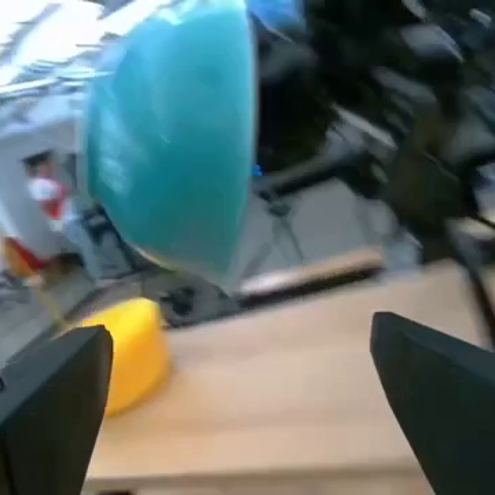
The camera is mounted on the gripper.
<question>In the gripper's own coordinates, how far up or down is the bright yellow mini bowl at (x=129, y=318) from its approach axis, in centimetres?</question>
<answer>Go 14.5cm down.</answer>
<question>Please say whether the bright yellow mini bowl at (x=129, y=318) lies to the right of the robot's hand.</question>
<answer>no</answer>
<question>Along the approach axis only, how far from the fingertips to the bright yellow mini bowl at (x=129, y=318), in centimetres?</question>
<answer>Roughly 27.5cm ahead of the tips.</answer>
